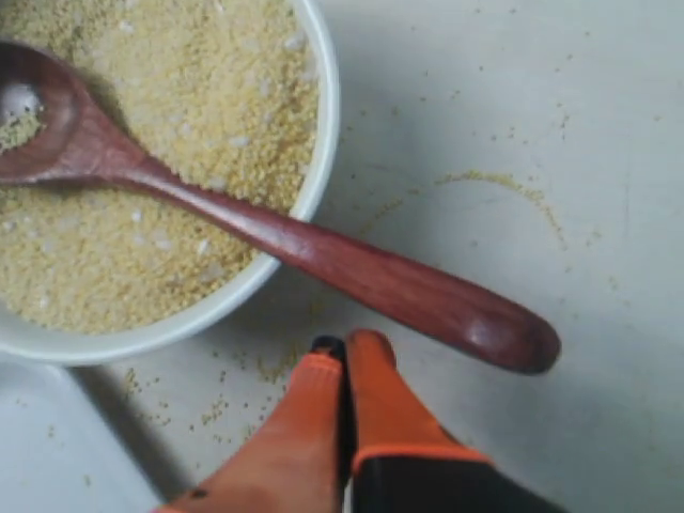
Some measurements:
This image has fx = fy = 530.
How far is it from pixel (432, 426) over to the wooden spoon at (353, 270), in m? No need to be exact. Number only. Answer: 0.04
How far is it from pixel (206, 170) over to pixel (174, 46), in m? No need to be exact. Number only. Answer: 0.04
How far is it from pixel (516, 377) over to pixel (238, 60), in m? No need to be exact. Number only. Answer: 0.13
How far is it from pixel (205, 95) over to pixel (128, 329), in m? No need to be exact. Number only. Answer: 0.06
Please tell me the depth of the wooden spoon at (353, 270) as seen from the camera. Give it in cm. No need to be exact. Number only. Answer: 11
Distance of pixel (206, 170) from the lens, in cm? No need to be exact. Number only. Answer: 13
